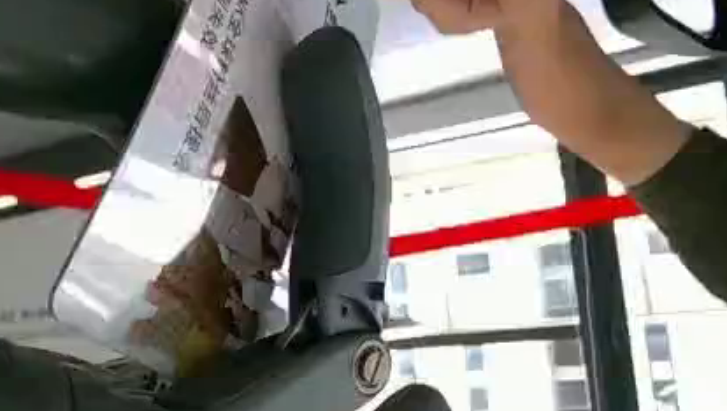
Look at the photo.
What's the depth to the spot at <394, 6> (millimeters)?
2393 mm.
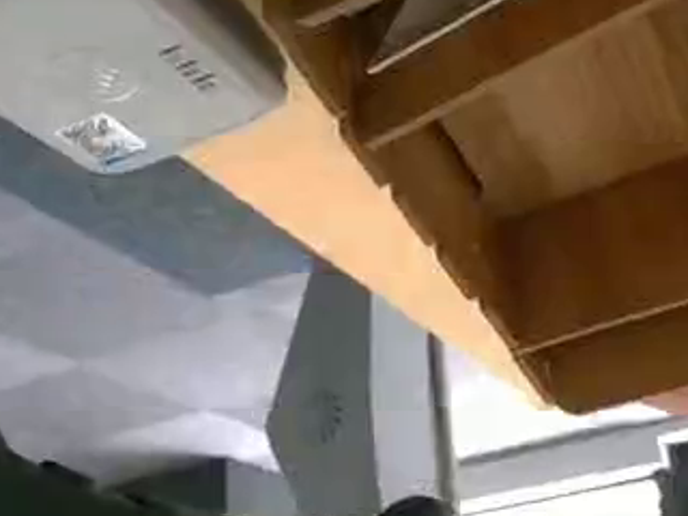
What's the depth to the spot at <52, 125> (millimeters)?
348 mm.
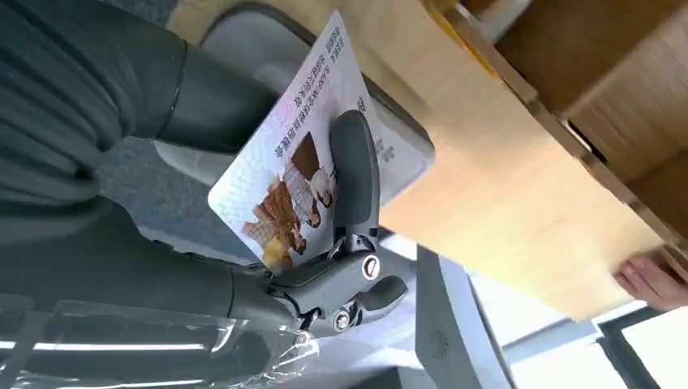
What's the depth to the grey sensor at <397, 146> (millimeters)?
174 mm.
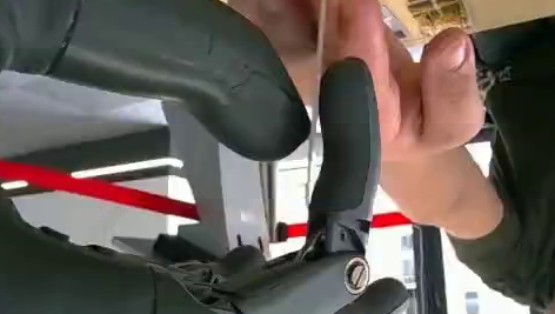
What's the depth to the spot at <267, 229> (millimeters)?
1455 mm.
